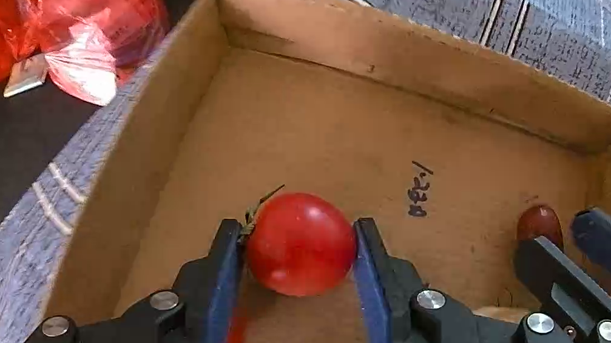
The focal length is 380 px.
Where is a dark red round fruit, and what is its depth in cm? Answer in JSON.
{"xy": [300, 242], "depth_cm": 10.3}
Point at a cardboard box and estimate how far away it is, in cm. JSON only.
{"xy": [272, 86], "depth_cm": 16.1}
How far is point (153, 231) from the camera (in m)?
0.134
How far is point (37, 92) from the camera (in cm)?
57.6
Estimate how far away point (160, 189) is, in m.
0.139
